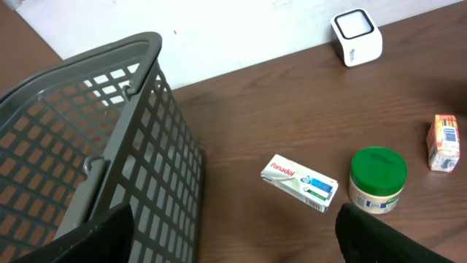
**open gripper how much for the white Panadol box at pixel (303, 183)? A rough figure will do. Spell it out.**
five centimetres

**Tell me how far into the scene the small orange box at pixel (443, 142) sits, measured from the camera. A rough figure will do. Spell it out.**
thirty-four centimetres

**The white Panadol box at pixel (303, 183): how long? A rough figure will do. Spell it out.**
twelve centimetres

